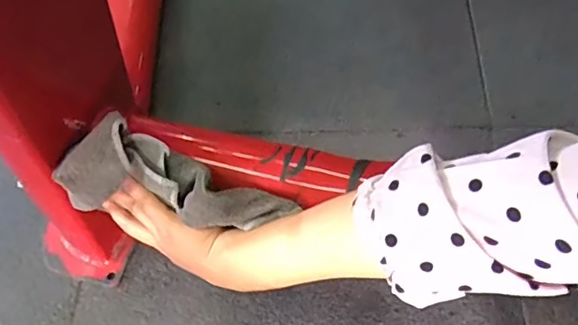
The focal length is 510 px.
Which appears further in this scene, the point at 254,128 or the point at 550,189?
the point at 254,128

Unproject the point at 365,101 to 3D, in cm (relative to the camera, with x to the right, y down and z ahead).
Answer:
(10.6, -8.4, 70.9)

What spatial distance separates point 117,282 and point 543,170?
49.5 cm

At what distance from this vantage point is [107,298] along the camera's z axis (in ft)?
1.94

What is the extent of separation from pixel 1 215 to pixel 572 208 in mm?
648

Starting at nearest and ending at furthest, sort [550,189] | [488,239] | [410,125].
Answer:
[550,189] < [488,239] < [410,125]

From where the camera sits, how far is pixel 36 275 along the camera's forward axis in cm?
61.0

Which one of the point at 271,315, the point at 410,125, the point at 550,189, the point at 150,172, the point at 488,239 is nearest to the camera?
the point at 550,189

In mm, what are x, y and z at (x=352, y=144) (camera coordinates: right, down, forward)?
(84, -24, 675)

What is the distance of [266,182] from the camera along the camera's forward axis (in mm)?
432

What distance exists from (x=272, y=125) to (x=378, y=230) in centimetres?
41.1

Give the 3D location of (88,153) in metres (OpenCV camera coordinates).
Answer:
(-0.155, -0.007, 0.393)

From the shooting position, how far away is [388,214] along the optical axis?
0.30 meters

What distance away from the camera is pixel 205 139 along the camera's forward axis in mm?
464

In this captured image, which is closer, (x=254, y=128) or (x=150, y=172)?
(x=150, y=172)

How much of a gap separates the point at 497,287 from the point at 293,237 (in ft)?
0.47

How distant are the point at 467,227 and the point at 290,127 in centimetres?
43.1

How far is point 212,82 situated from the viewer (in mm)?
718

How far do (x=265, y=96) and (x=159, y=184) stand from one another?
1.090 ft

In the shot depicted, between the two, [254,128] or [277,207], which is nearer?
[277,207]

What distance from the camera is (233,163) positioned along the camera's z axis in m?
0.45

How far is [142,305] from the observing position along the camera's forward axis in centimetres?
58.6

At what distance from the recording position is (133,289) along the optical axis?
594mm
